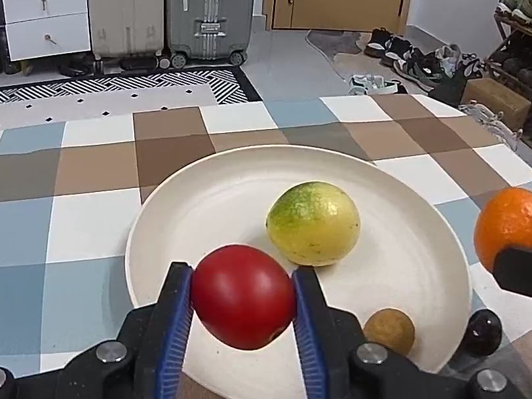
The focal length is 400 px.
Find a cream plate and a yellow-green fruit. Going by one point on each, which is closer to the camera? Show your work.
Cream plate: at (411, 219), depth ≈ 25.9 cm
Yellow-green fruit: at (314, 223), depth ≈ 20.9 cm
Compare the depths: 20.9 < 25.9
Answer: yellow-green fruit
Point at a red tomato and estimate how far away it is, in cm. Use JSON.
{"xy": [244, 304], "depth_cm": 10.6}
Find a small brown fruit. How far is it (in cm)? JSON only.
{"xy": [389, 332], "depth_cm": 17.3}
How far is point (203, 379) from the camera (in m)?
0.159
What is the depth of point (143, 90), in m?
1.439
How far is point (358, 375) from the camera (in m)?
0.077
